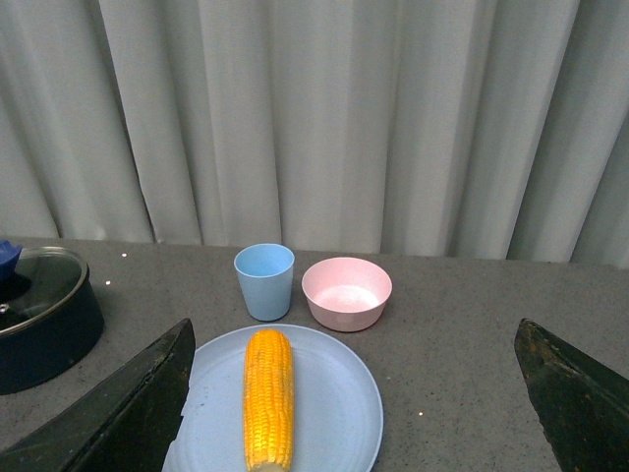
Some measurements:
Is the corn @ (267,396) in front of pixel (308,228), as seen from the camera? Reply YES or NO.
YES
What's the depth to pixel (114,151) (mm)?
616 mm
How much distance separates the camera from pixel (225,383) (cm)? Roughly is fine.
43 cm
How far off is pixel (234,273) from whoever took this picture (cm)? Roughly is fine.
62 cm
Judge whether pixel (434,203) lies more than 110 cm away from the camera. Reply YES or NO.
NO
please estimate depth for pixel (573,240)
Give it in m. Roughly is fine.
0.64 m
